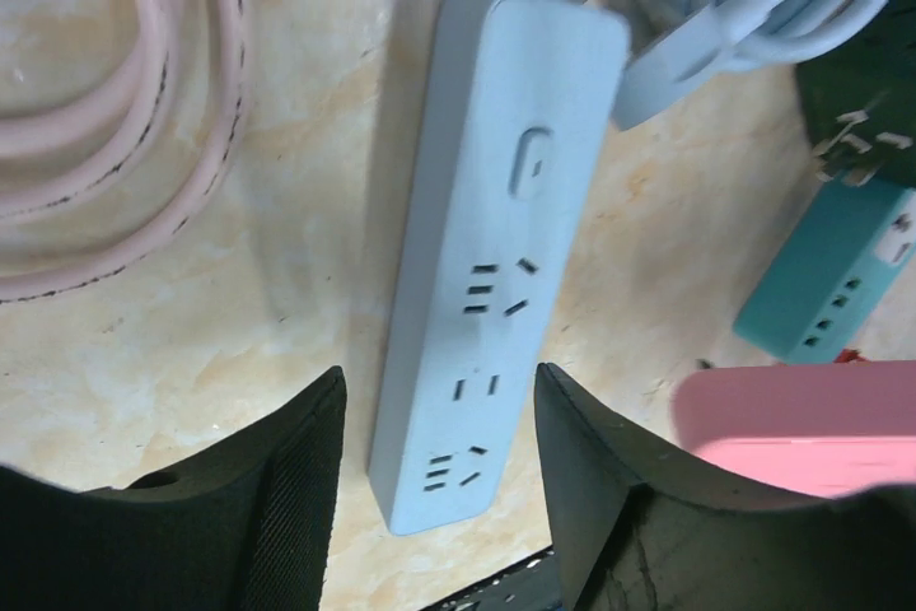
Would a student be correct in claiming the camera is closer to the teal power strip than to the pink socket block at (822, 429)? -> No.
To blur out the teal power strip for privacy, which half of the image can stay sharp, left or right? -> Left.
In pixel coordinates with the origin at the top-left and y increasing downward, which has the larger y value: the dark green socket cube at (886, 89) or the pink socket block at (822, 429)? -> The pink socket block.
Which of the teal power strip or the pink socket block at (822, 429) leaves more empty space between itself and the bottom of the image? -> The teal power strip.
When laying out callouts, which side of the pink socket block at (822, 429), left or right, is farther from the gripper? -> Right.
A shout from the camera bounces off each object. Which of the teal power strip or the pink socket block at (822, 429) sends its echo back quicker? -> The pink socket block.
